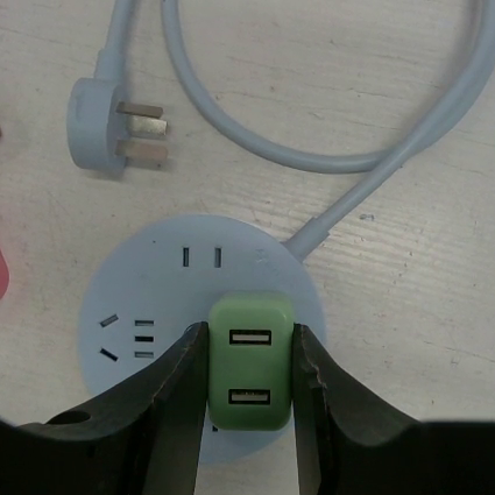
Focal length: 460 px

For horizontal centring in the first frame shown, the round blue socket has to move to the right.
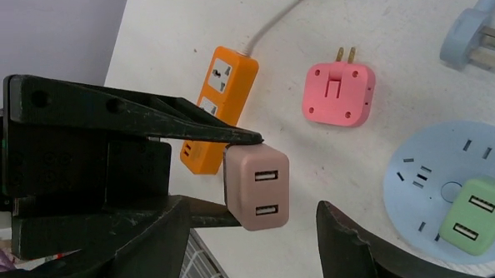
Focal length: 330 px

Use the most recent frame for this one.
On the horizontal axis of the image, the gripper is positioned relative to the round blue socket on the left.
